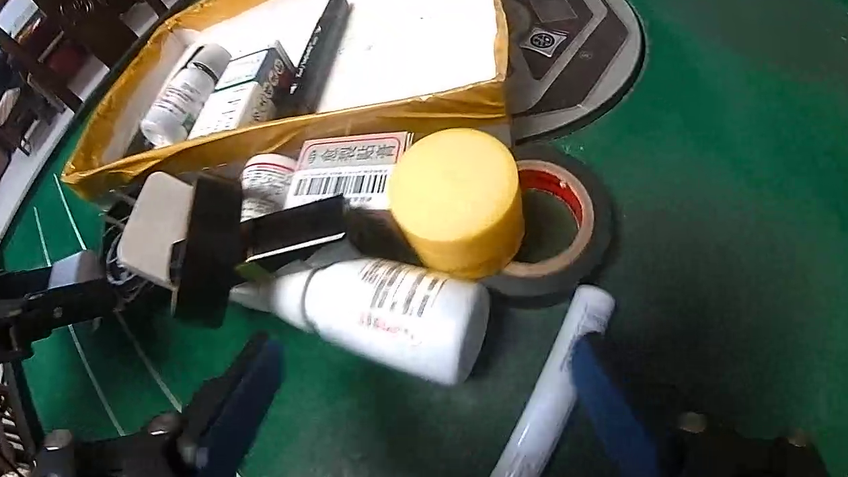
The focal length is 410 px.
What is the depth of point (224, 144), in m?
0.164
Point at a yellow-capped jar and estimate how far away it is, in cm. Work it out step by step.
Pixel: (456, 200)
Endpoints: (388, 209), (523, 201)
Apparent size = √((523 - 388)² + (209 - 201)²) = 135 px
Real size ≈ 4.0 cm
Depth = focal length × real size / apparent size = 410 × 4.0 / 135 = 12.1 cm
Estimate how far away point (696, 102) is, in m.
0.166
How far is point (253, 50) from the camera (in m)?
0.209
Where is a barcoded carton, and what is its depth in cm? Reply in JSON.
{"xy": [349, 173], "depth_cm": 14.7}
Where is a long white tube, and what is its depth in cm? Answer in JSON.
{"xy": [524, 456], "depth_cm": 10.9}
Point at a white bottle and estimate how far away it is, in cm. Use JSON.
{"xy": [403, 315], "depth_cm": 12.0}
